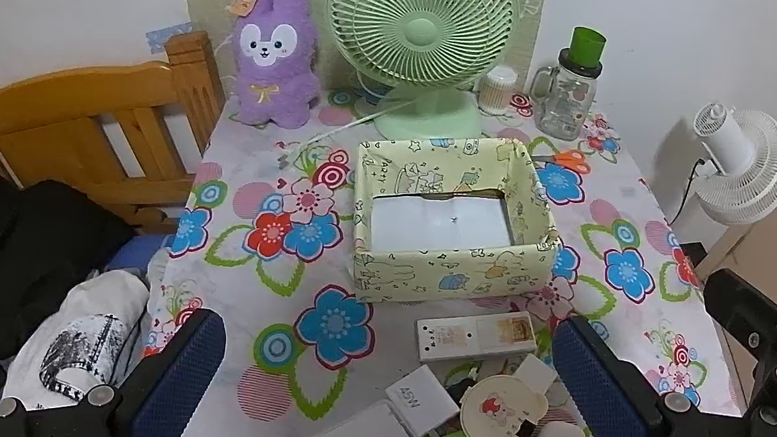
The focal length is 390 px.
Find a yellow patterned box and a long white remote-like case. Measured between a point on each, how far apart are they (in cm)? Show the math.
Yellow patterned box: pixel (450, 272), depth ≈ 36.5 cm
Long white remote-like case: pixel (476, 337), depth ≈ 37.1 cm
Gap in the image plane ≈ 7.6 cm
Depth gap = 37.1 - 36.5 = 0.6 cm
Distance = √(gap in the image plane² + depth gap²) = √(7.6² + 0.6²) = 7.6 cm
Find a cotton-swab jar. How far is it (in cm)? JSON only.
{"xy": [496, 89], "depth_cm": 61.4}
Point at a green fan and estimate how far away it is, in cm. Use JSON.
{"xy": [421, 34], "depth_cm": 39.6}
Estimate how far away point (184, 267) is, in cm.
43.5
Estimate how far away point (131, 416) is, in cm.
6.0
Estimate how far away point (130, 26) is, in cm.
54.1
